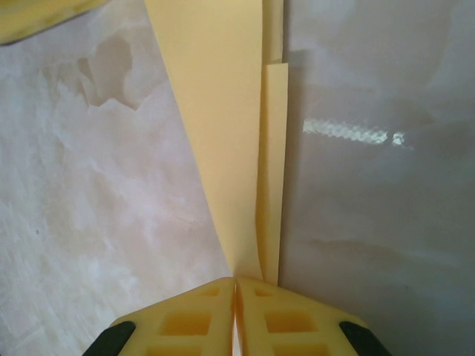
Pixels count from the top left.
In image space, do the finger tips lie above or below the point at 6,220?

In the 2D image, the finger tips are below the point at 6,220.

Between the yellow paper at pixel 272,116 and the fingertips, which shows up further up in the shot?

The yellow paper at pixel 272,116 is further up in the shot.

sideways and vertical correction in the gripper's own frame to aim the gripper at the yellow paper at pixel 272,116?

The gripper should go 9 mm right and 54 mm up.

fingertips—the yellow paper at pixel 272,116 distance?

55 mm from the fingertips.

